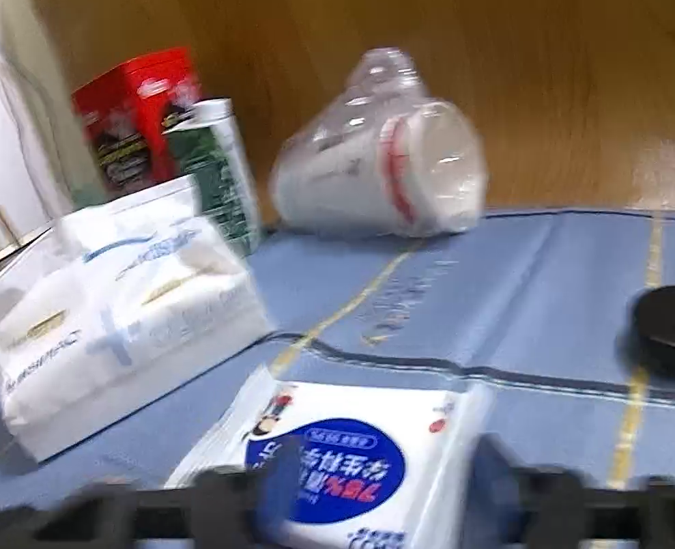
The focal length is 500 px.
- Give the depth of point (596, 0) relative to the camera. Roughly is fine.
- 11 inches
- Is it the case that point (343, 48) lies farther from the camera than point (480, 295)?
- yes
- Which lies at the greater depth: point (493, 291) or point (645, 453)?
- point (493, 291)
